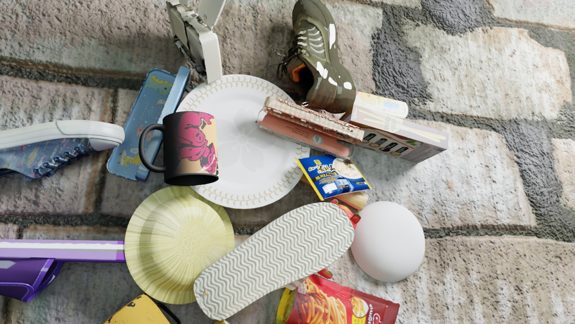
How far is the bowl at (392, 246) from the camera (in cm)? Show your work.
Edges: (387, 201), (387, 282)
Physical size across the line of sight ~ 14.8 cm
Size in pixels = 282 - 201 = 81 px
Focal length ~ 410 px
Depth = focal length * physical size / size in pixels = 410 * 14.8 / 81 = 74.9 cm
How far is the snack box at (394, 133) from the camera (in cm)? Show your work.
Edges: (340, 118), (446, 150)
Physical size across the line of sight ~ 20.7 cm
Size in pixels = sqrt((446 - 340)**2 + (150 - 118)**2) = 111 px
Depth = focal length * physical size / size in pixels = 410 * 20.7 / 111 = 76.5 cm
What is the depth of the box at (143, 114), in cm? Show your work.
Edges: (182, 65), (133, 180)
Physical size across the line of sight ~ 21.0 cm
Size in pixels = sqrt((182 - 133)**2 + (180 - 65)**2) = 125 px
Depth = focal length * physical size / size in pixels = 410 * 21.0 / 125 = 68.9 cm
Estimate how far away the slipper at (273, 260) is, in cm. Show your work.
Edges: (200, 307), (346, 215)
Physical size across the line of sight ~ 27.1 cm
Size in pixels = sqrt((346 - 200)**2 + (307 - 215)**2) = 173 px
Depth = focal length * physical size / size in pixels = 410 * 27.1 / 173 = 64.2 cm
